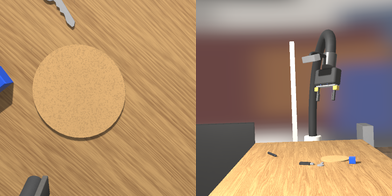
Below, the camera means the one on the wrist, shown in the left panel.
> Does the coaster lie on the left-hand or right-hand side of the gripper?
Going by the photo, left.
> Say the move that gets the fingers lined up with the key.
Correction is 6.8 cm left and 6.0 cm up.
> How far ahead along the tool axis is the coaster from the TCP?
Approximately 20.6 cm.
